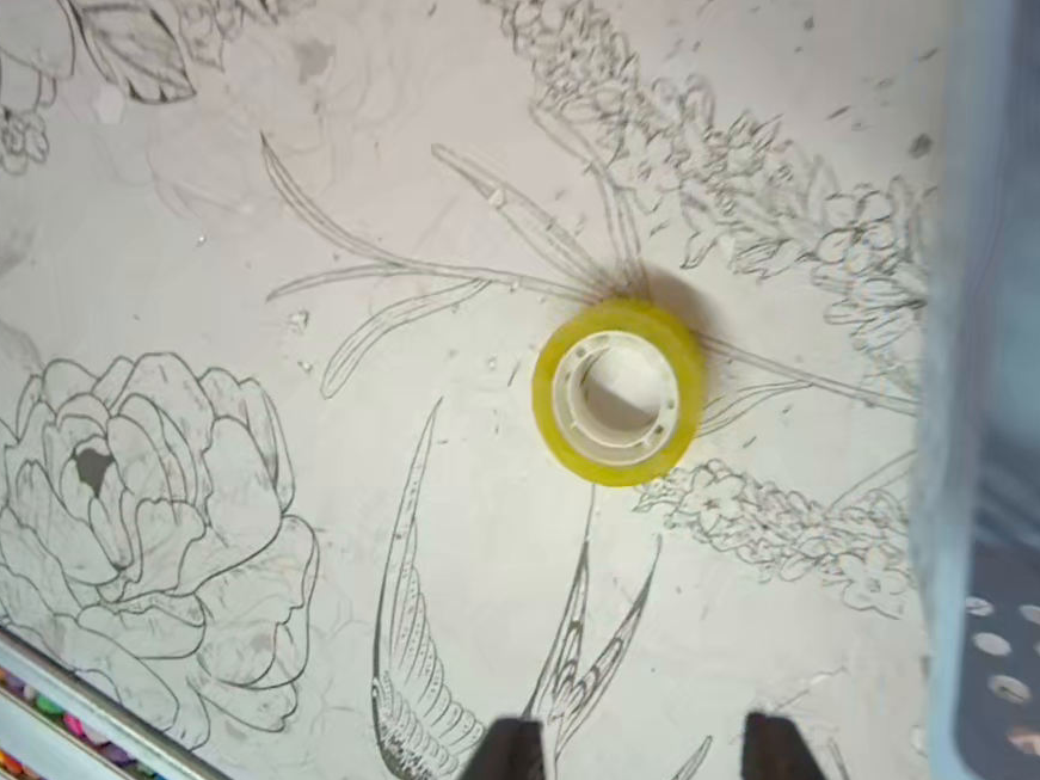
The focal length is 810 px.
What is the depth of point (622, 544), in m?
0.249
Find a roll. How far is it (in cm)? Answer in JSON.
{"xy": [616, 375], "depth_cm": 24.1}
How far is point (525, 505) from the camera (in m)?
0.253
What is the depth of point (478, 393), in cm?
25.0
